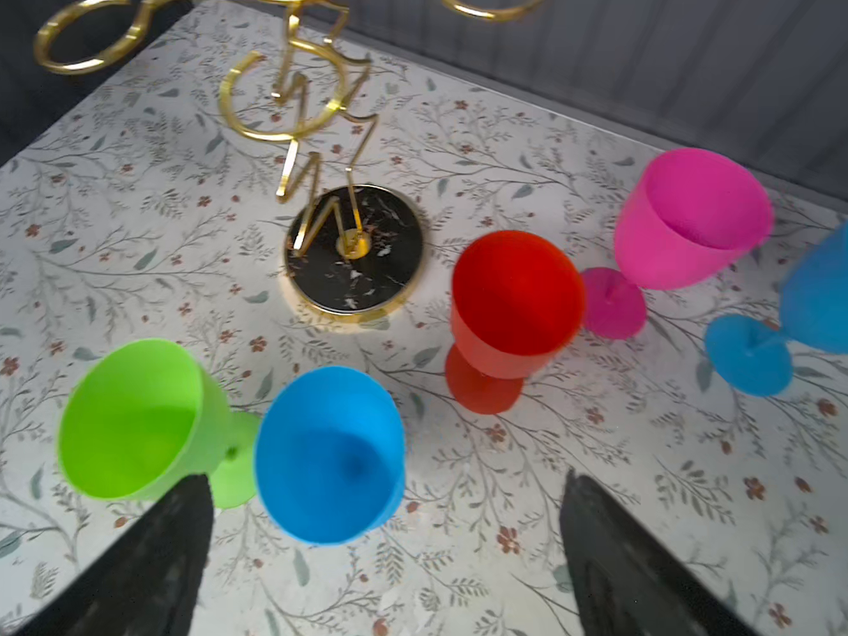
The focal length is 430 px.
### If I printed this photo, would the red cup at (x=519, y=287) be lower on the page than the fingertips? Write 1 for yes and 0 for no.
0.

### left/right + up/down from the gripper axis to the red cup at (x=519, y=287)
Go 10.4 cm right and 8.2 cm down.

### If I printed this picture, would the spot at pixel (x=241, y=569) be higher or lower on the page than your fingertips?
In the picture, the spot at pixel (x=241, y=569) appears lower than the fingertips.

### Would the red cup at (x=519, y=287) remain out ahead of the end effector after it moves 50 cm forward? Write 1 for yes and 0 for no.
0

